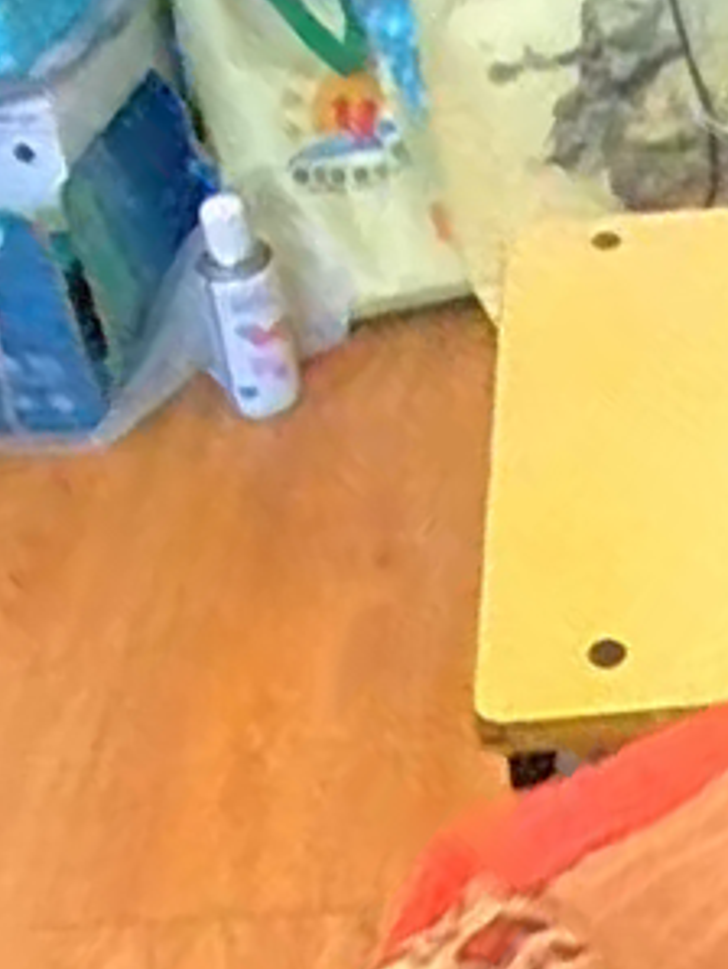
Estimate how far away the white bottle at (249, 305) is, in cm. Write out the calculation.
Endpoints: (232, 193), (264, 420)
Real span ≈ 17.7 cm
Span in pixels = √((264 − 232)² + (420 − 193)²) = 229 px
Focal length ≈ 1810 px
Distance from the camera = focal length × real span / span in pixels = 1810 × 17.7 / 229 = 139.9 cm
